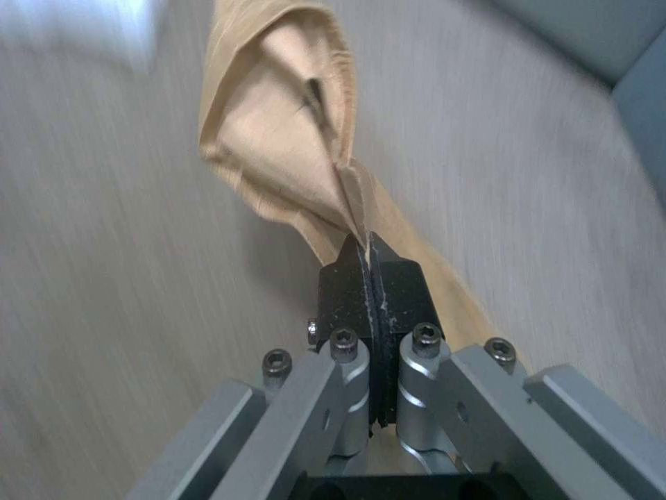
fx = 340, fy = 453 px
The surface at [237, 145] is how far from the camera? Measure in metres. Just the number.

0.134

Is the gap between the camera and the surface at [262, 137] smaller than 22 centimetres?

yes

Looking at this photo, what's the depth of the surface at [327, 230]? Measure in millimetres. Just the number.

143

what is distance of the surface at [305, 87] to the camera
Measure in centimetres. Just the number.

13.0

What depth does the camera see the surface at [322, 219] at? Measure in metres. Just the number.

0.141

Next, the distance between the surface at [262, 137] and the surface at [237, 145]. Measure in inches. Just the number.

0.4

